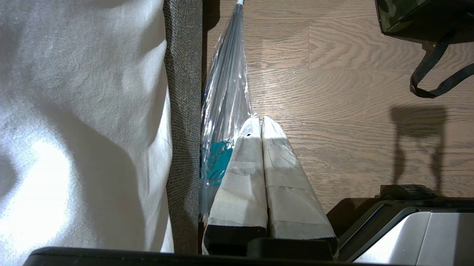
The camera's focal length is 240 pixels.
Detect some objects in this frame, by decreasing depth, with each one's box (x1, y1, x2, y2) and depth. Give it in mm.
- camouflage bag: [375, 0, 474, 98]; 501 mm
- white bed sheet: [0, 0, 173, 266]; 153 mm

